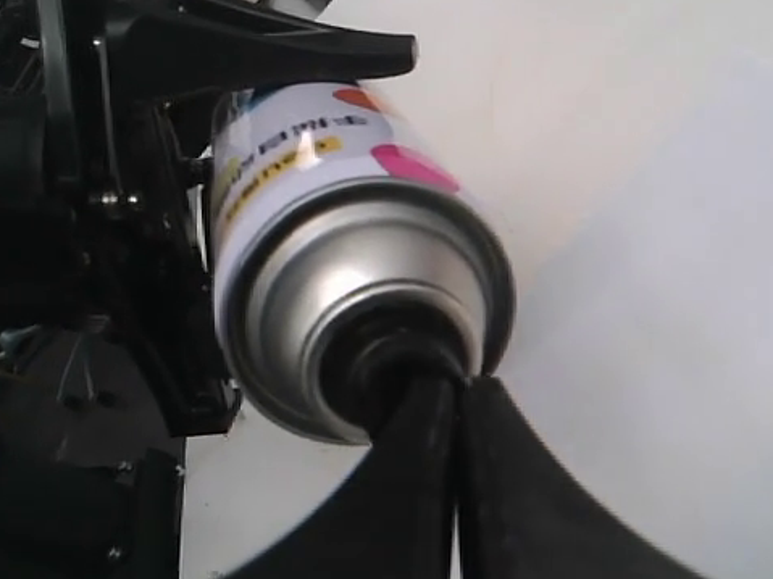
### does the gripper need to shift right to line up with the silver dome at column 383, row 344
Nope

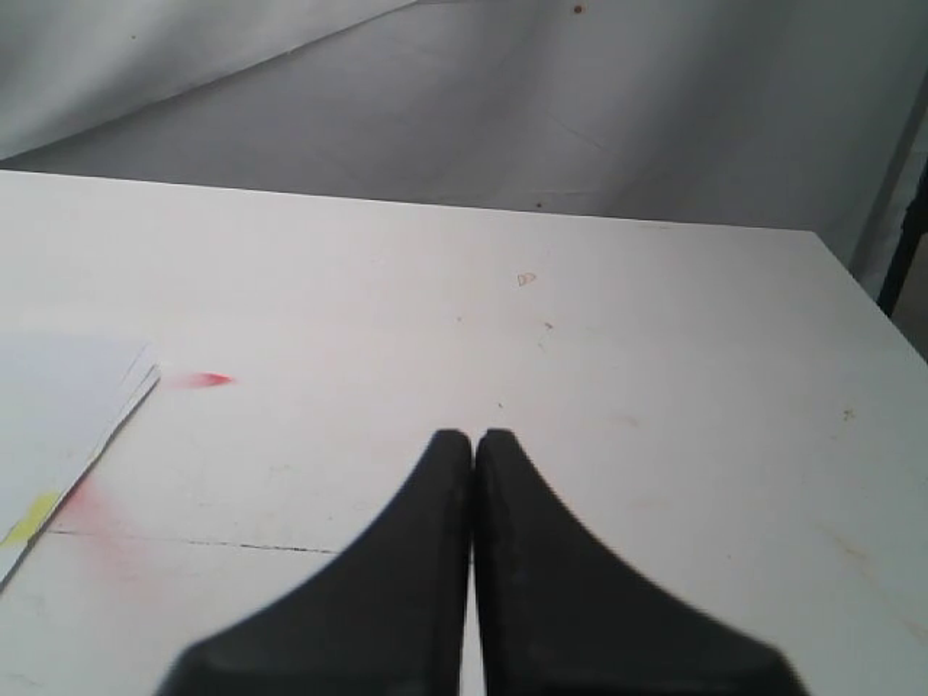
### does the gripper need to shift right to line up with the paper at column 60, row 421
Nope

